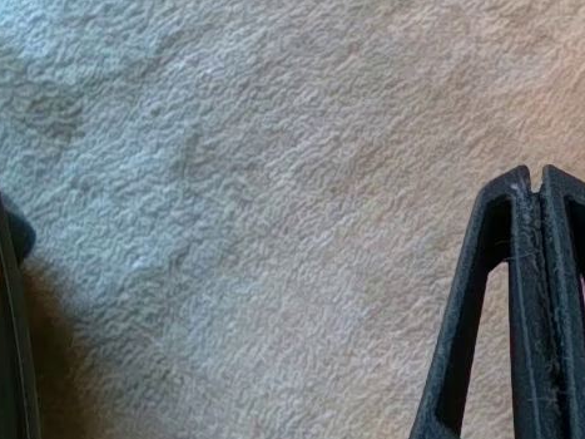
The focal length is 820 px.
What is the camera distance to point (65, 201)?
0.740 metres

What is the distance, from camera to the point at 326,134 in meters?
0.710

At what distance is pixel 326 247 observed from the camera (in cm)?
69.4

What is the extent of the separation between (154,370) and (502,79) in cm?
37.9

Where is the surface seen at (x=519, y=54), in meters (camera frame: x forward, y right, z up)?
(0.692, 0.196, 0.143)

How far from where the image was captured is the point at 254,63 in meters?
0.732

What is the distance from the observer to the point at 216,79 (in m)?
0.735

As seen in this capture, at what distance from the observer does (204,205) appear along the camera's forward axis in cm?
71.9

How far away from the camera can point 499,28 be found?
699 millimetres

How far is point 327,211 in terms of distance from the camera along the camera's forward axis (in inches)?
27.53

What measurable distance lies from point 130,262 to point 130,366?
0.085m

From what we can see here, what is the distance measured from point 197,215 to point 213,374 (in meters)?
0.133

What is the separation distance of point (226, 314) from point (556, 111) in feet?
1.072

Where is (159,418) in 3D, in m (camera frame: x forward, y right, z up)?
(0.697, -0.104, -0.163)

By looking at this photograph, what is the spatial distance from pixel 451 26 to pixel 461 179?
0.451 ft

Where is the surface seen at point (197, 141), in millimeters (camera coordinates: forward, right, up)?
(729, -77, 65)

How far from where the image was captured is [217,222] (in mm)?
714

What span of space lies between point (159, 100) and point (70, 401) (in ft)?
0.851
